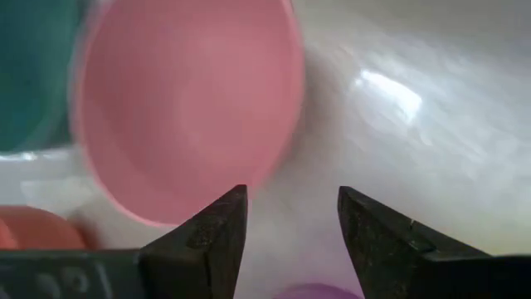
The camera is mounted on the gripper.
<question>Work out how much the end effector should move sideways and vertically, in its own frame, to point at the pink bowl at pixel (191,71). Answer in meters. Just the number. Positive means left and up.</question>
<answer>(0.071, 0.040)</answer>
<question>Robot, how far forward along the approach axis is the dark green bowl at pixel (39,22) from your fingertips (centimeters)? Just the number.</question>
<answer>17.2</answer>
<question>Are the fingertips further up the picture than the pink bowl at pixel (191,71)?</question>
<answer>no</answer>
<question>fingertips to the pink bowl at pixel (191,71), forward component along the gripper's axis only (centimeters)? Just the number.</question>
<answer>12.3</answer>
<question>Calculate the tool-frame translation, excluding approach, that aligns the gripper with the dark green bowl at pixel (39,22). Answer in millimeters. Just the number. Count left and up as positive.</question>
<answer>(220, 81)</answer>
